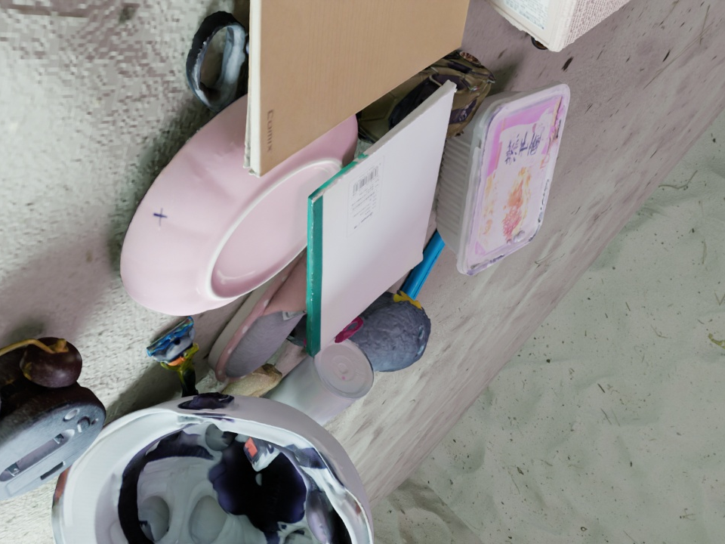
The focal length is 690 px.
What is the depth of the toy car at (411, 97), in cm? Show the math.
Edges: (365, 141), (483, 65)
Physical size ≈ 10.9 cm
Size in pixels = √((483 − 365)² + (141 − 65)²) = 140 px
Depth = focal length × physical size / size in pixels = 690 × 10.9 / 140 = 53.7 cm
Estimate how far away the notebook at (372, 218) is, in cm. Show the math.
Edges: (451, 83), (311, 355)
Physical size ≈ 23.9 cm
Size in pixels = √((451 − 311)² + (355 − 83)²) = 306 px
Depth = focal length × physical size / size in pixels = 690 × 23.9 / 306 = 53.9 cm
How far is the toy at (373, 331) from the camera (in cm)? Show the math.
Edges: (289, 341), (419, 302)
Physical size ≈ 16.3 cm
Size in pixels = √((419 − 289)² + (341 − 302)²) = 136 px
Depth = focal length × physical size / size in pixels = 690 × 16.3 / 136 = 82.7 cm
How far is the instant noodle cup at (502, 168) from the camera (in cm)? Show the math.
Edges: (514, 92), (474, 274)
Physical size ≈ 18.2 cm
Size in pixels = √((514 − 474)² + (274 − 92)²) = 186 px
Depth = focal length × physical size / size in pixels = 690 × 18.2 / 186 = 67.5 cm
